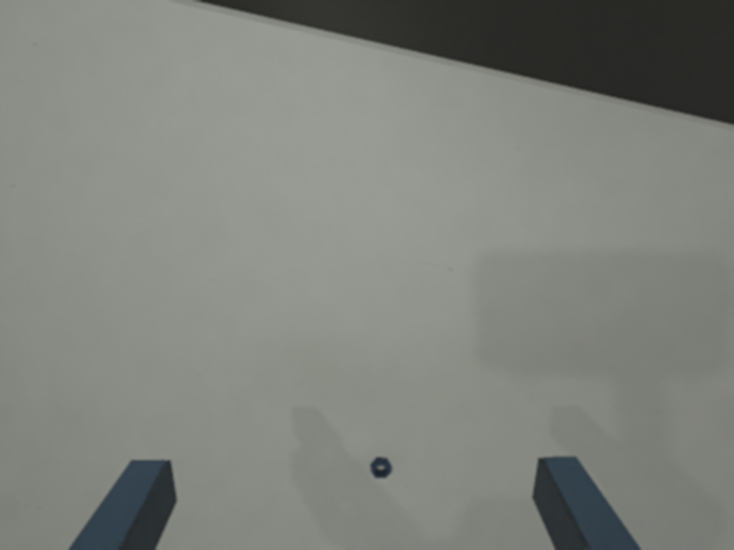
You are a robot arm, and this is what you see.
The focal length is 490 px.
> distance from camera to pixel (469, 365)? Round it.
23 cm
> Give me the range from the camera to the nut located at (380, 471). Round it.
25 cm
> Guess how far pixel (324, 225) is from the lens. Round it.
20 cm
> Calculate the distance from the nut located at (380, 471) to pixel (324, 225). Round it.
13 cm
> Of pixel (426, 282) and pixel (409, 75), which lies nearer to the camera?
Pixel (409, 75)
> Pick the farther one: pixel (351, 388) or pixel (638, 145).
Pixel (351, 388)
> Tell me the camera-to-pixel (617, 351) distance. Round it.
23 cm
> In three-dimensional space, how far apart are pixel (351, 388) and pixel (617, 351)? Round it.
12 cm
